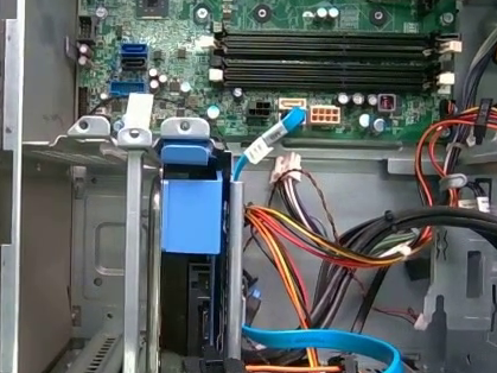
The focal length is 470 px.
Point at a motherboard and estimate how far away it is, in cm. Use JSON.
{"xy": [234, 12], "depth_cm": 30.4}
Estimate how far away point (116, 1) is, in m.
0.306
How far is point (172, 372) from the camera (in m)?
0.171
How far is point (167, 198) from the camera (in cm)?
16.6
